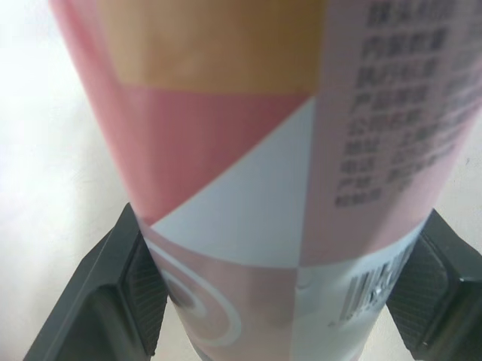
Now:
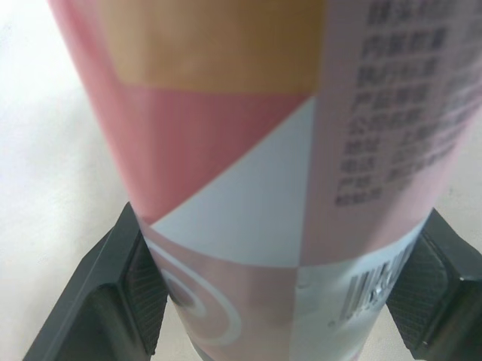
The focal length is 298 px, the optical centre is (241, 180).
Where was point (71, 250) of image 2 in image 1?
[68, 257]
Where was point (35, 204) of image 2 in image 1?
[30, 211]
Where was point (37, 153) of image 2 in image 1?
[31, 159]
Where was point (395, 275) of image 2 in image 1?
on the gripper
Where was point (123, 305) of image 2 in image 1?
on the gripper
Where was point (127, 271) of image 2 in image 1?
on the gripper
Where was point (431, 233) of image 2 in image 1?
on the gripper
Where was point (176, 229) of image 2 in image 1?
moved
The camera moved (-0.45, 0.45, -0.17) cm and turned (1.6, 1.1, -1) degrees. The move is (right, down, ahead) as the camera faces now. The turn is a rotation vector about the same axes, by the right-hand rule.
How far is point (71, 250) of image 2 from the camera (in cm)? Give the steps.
In image 1: (68, 257)
Lens distortion: small
Corrected for the turn = (68, 257) rotated by (-1.6, -1.1, 1) degrees = (57, 264)
Disparity in x = 57 - 71 = -14 px
Pixels from centre = 57 - 241 = -184 px
Depth = (focal length · move right - pixels from centre · move ahead) / disparity = (298 · (-0.45) - (-184) · (-0.17)) / (-14) = (-134.1 - 31.28) / (-14) = -165.38 / (-14) = 11.8 cm
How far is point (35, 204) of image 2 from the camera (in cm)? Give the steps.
In image 1: (30, 211)
Lens distortion: small
Corrected for the turn = (30, 211) rotated by (-1.6, -1.1, 1) degrees = (20, 216)
Disparity in x = 20 - 35 = -15 px
Pixels from centre = 20 - 241 = -221 px
Depth = (focal length · move right - pixels from centre · move ahead) / disparity = (298 · (-0.45) - (-221) · (-0.17)) / (-15) = (-134.1 - 37.57) / (-15) = -171.67 / (-15) = 11.4 cm
